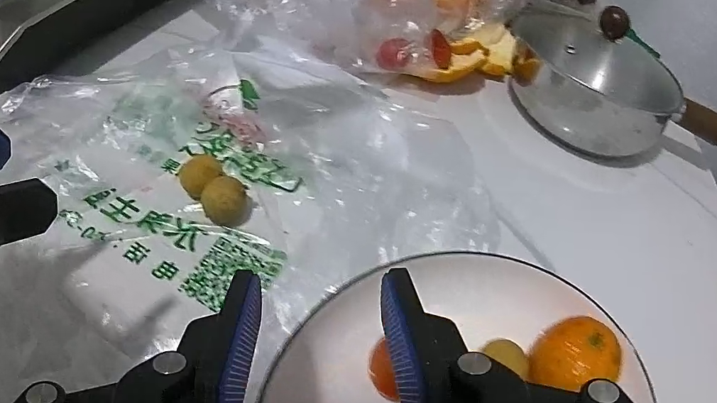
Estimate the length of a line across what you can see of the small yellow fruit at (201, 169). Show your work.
Real size ≈ 2.6 cm
Endpoints: (184, 189), (213, 157)
Apparent size = √((213 - 184)² + (189 - 157)²) = 43 px
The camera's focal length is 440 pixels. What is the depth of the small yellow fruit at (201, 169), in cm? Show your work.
Distance = focal length · real size / apparent size = 440 · 2.6 / 43 = 26.6 cm
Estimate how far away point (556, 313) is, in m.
0.180
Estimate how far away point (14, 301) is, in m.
0.187
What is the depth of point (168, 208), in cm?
24.8
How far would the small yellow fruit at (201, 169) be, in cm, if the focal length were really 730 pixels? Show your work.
Distance = focal length · real size / apparent size = 730 · 2.6 / 43 = 44.1 cm
